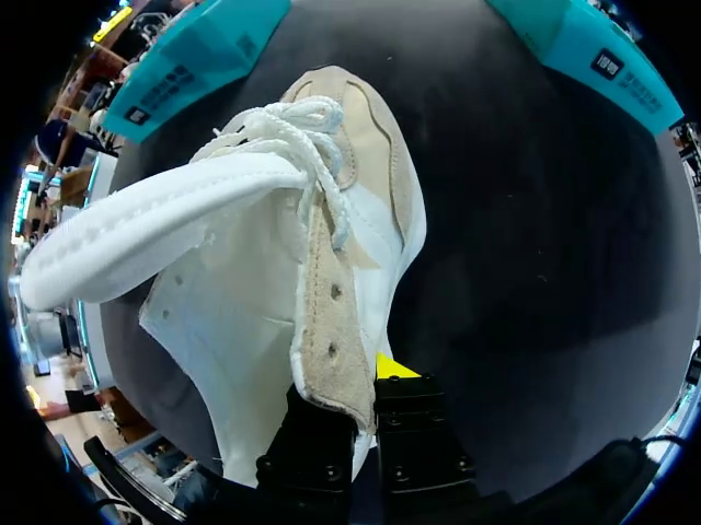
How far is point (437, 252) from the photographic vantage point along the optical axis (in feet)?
0.55

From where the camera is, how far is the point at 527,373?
0.493ft

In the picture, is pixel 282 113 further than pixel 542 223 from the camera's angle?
No

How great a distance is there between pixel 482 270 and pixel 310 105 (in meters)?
0.16

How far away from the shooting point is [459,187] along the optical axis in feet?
0.55

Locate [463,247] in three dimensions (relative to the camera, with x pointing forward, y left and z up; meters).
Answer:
(0.165, -0.075, 0.016)

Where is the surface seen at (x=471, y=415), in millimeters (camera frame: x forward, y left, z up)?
(157, -92, -128)

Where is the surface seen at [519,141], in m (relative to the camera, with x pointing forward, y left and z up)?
(0.156, -0.144, 0.120)

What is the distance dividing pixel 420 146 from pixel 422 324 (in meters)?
0.15

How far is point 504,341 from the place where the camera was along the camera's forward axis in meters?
0.16

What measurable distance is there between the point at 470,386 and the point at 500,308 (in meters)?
0.07

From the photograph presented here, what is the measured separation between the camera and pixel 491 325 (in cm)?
15.9

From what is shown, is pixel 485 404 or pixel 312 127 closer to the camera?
pixel 312 127

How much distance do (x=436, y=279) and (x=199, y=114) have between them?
402 millimetres

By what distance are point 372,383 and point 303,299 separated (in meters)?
0.04

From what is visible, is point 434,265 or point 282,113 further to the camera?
point 434,265

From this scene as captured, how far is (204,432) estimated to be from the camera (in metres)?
0.21

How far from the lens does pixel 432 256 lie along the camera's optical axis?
16.9 centimetres

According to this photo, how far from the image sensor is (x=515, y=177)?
15.8 cm

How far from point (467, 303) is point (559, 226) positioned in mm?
115

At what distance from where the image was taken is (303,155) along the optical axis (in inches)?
2.87
